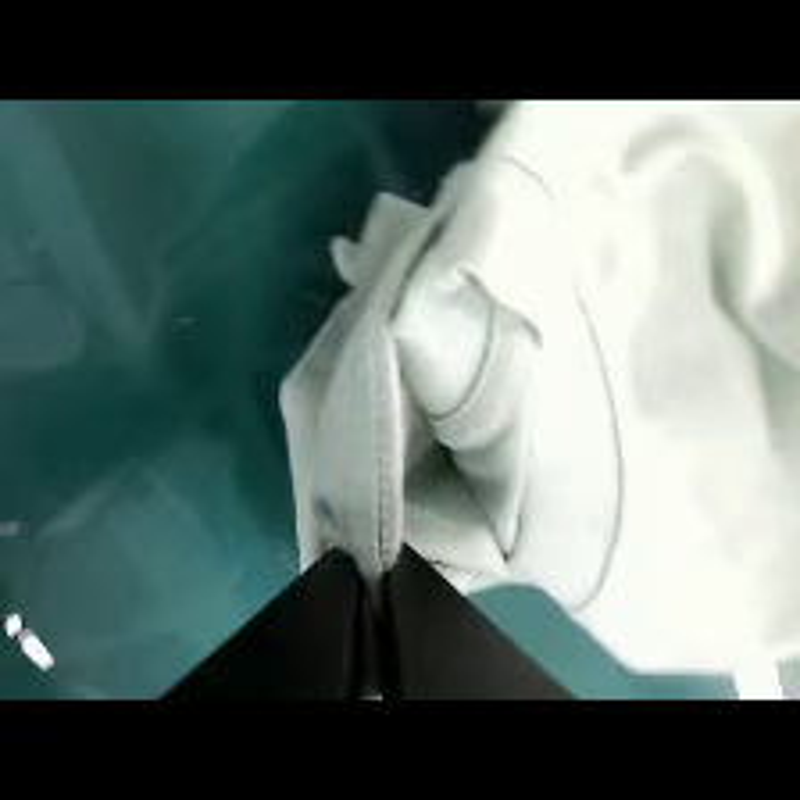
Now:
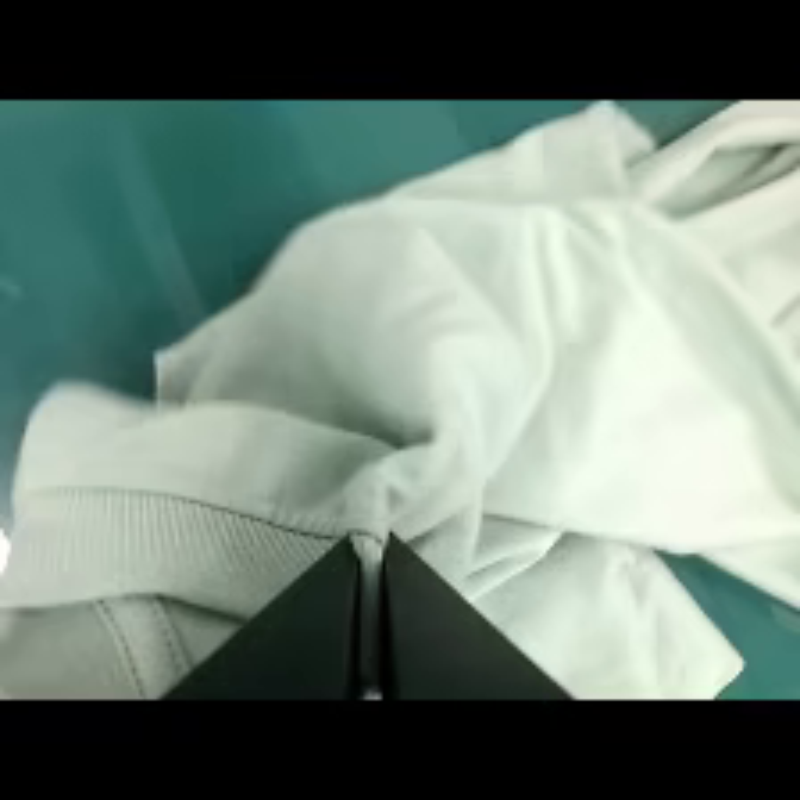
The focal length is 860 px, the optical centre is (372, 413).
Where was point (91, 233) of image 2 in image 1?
out of view
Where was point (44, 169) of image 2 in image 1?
out of view
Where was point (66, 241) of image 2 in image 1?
out of view
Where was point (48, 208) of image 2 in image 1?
out of view
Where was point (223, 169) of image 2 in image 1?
out of view
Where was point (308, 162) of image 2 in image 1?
out of view
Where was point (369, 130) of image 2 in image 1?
out of view
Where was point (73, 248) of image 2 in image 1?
out of view
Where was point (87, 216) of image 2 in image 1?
out of view
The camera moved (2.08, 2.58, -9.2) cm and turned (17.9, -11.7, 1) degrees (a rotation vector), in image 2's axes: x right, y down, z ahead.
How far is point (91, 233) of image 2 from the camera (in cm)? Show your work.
Same point in image 1: out of view, so can't triangulate
Estimated depth ≈ 30.5 cm
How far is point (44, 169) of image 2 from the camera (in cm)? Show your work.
Same point in image 1: out of view, so can't triangulate
Estimated depth ≈ 30.5 cm
